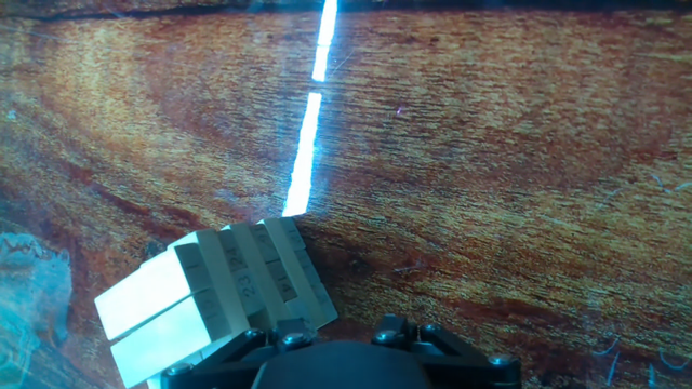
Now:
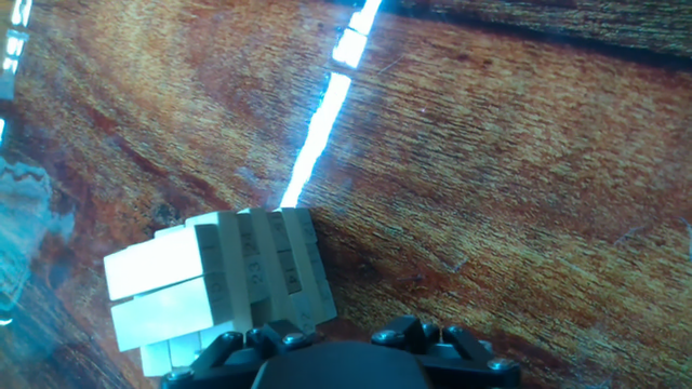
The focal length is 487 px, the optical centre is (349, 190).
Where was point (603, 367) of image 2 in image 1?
[604, 314]
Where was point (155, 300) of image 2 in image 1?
[150, 331]
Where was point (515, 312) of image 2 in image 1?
[508, 277]
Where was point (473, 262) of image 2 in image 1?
[458, 236]
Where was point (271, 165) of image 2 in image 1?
[248, 182]
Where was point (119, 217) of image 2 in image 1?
[110, 263]
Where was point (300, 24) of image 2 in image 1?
[250, 39]
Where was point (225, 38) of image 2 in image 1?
[181, 67]
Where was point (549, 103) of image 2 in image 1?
[500, 66]
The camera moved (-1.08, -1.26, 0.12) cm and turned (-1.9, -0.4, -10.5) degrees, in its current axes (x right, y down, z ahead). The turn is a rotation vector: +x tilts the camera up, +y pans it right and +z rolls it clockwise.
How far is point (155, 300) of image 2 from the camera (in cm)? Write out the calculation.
Match in image 1: (150, 331)
Lens distortion: small
With the camera's turn undone = (150, 331) rotated by (1.9, 0.4, 10.5) degrees = (135, 276)
Disparity in y = 276 - 300 = -24 px
Pixels from centre = 276 - 190 = 86 px
Depth = (focal length * move down - pixels from centre * move ahead) / disparity = (487 * (-1.26) - 86 * 0.12) / (-24) = (-613.62 - 10.32) / (-24) = -623.94 / (-24) = 26.0 cm
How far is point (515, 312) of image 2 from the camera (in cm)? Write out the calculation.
Match in image 1: (508, 277)
Lens distortion: small
With the camera's turn undone = (508, 277) rotated by (1.9, 0.4, 10.5) degrees = (494, 288)
Disparity in y = 288 - 312 = -24 px
Pixels from centre = 288 - 190 = 98 px
Depth = (focal length * move down - pixels from centre * move ahead) / disparity = (487 * (-1.26) - 98 * 0.12) / (-24) = (-613.62 - 11.76) / (-24) = -625.38 / (-24) = 26.1 cm
